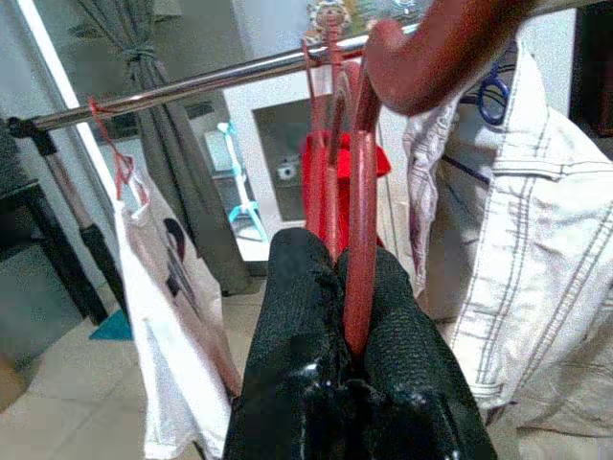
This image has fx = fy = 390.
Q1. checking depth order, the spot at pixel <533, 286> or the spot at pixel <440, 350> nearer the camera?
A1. The spot at pixel <440, 350>.

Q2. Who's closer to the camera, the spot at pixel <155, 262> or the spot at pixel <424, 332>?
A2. The spot at pixel <424, 332>.

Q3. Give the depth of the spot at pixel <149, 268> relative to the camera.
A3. 42.9cm.

